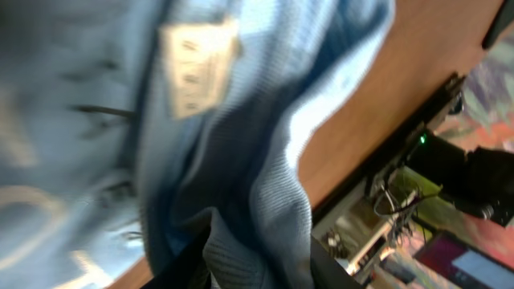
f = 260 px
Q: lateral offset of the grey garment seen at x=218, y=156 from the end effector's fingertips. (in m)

It's 0.018 meters left.

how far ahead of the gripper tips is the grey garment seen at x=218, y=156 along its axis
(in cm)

About 4.0 centimeters, forward only.

